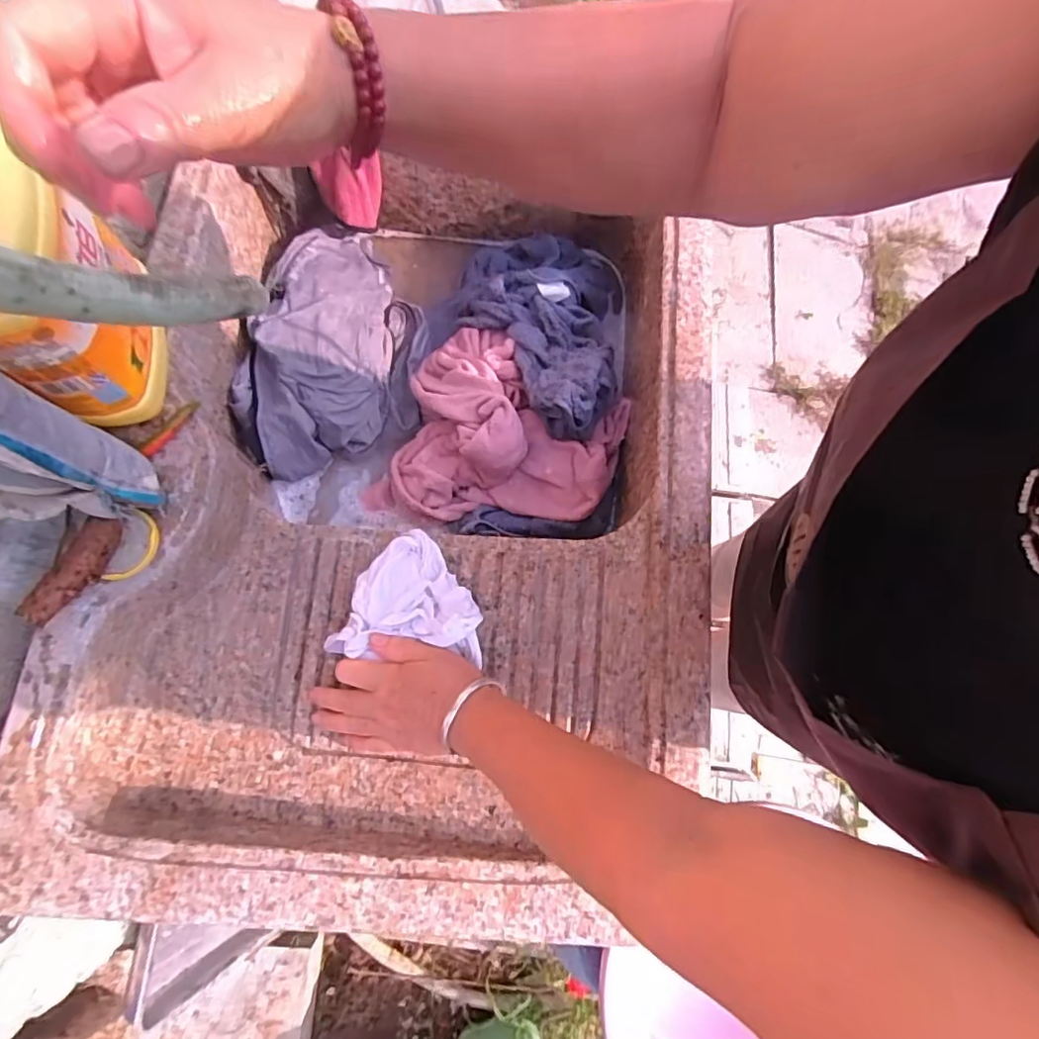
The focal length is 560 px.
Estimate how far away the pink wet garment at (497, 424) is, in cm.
63.5
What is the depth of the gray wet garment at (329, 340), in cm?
66.2
